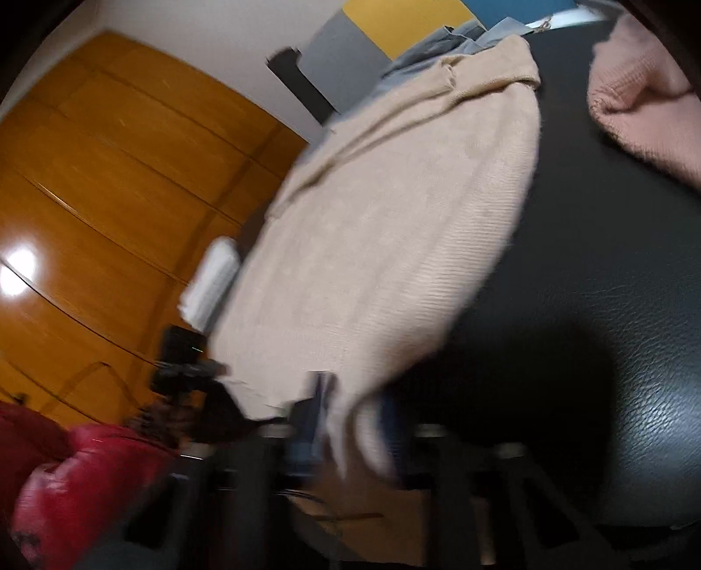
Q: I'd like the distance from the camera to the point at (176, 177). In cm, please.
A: 98.5 centimetres
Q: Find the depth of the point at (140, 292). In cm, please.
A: 89.5 centimetres
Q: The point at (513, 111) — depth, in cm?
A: 14.3 centimetres
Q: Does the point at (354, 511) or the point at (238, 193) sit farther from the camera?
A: the point at (238, 193)
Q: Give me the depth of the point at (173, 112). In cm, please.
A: 92.1 centimetres
